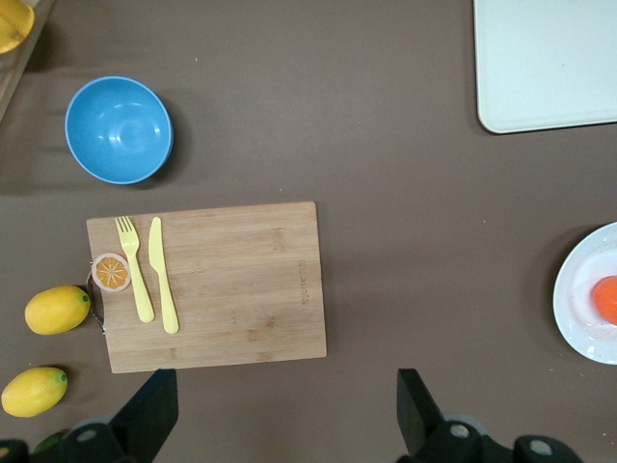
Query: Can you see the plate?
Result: Yep.
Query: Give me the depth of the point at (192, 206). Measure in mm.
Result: 547 mm.
